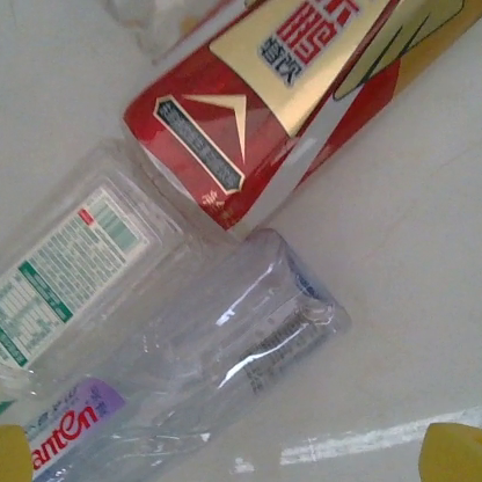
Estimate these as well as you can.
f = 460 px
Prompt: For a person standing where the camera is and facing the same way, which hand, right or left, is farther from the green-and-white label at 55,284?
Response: Right

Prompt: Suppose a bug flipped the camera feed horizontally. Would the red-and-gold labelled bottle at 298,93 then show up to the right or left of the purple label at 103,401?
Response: Left

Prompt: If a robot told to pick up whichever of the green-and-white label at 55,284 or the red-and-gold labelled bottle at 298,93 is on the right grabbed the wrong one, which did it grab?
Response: The green-and-white label

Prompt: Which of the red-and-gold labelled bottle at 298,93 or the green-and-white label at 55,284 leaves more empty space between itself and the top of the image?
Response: The green-and-white label

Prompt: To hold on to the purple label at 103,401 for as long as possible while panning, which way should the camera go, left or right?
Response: Left

